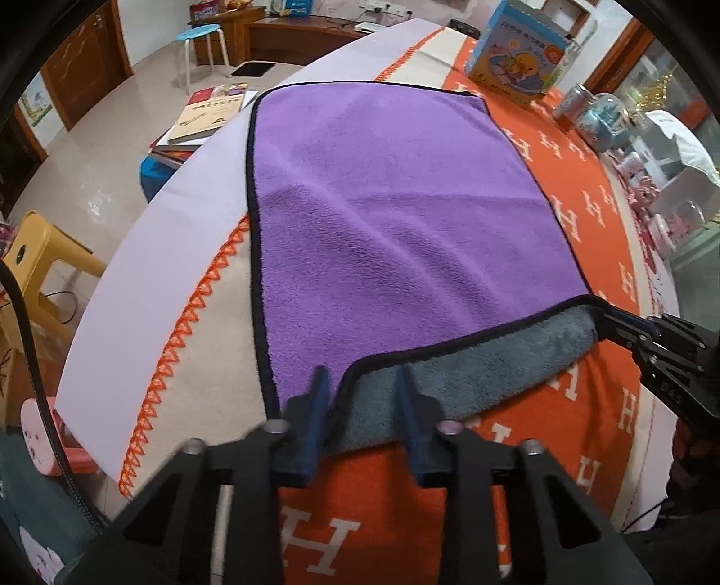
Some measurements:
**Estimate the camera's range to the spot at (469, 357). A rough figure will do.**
15 centimeters.

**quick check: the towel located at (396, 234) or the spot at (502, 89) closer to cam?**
The towel located at (396, 234).

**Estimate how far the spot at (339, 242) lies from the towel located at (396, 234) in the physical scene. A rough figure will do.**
4 centimeters.

